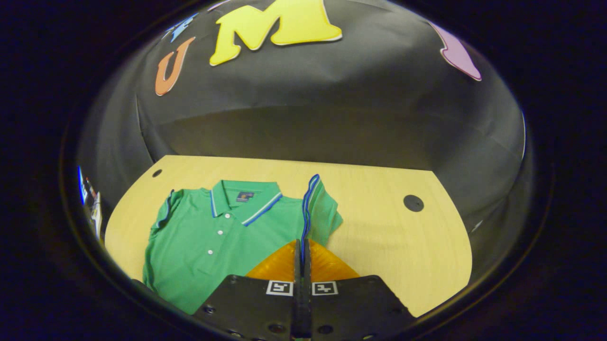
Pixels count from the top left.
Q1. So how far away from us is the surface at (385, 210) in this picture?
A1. I'd estimate 26.4 centimetres.

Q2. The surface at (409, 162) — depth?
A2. Its depth is about 35.2 centimetres.

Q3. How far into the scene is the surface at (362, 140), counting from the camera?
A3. About 33.2 centimetres from the camera.

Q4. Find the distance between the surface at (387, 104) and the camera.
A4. About 24.5 centimetres from the camera.

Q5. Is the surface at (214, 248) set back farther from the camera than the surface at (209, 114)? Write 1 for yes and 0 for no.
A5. 0

